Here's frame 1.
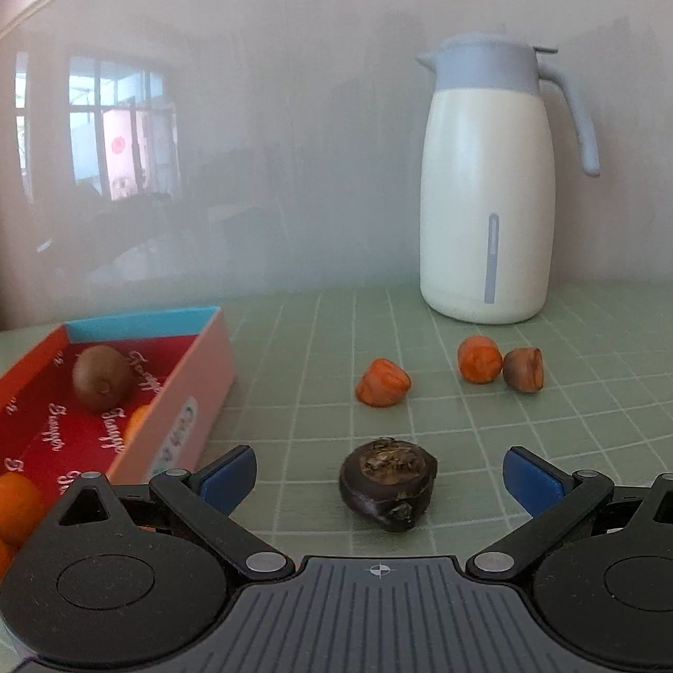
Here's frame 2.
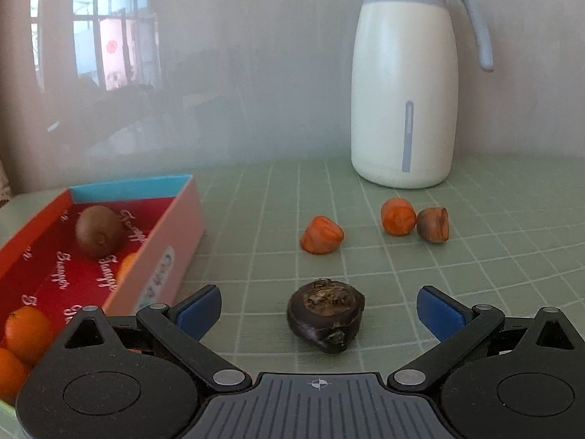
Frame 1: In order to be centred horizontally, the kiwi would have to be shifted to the right.
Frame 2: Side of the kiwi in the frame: left.
